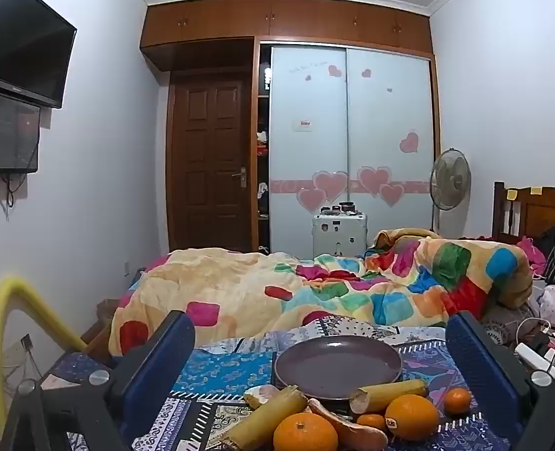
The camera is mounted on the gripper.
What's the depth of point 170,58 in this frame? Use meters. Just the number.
2.417

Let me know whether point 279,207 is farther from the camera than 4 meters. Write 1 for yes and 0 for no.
0

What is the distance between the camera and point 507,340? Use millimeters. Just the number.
668

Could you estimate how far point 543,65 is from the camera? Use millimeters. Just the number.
972

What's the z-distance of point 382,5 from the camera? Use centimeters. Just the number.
204.7

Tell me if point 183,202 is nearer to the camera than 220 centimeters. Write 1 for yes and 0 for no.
0

